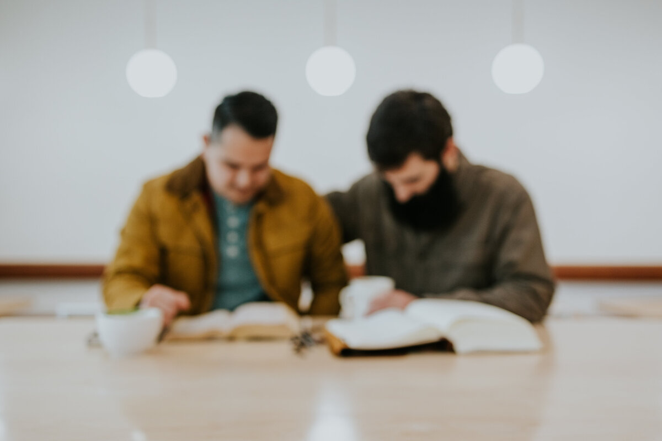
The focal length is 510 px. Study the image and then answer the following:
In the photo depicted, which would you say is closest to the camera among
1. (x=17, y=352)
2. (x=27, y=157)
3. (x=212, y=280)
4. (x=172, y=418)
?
(x=172, y=418)

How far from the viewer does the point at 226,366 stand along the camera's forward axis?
3.28 ft

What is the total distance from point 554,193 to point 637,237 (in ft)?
1.93

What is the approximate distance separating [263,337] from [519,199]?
95 cm

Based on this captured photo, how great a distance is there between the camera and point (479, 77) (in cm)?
322

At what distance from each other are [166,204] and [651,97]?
3.09 metres

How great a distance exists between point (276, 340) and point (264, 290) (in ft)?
1.65

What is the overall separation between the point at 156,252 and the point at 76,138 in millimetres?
2000

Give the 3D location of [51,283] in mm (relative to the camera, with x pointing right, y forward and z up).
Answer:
(-1738, 3166, -393)

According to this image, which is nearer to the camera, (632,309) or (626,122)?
(632,309)

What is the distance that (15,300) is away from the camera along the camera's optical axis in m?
2.68

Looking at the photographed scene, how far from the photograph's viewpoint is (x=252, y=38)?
10.5 ft

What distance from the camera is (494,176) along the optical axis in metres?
1.71

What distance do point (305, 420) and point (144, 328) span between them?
468 millimetres

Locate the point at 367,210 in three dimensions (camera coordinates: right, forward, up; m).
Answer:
(0.13, 1.85, 0.04)

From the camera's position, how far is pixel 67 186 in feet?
10.5

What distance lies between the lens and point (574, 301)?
10.6ft

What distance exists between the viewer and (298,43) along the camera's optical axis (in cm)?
323

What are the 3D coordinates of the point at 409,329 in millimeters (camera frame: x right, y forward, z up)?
(170, 1099, -235)

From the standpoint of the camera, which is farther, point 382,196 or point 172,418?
point 382,196

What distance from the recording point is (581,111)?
320 centimetres

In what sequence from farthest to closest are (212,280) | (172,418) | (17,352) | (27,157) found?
(27,157), (212,280), (17,352), (172,418)

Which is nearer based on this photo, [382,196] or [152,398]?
[152,398]
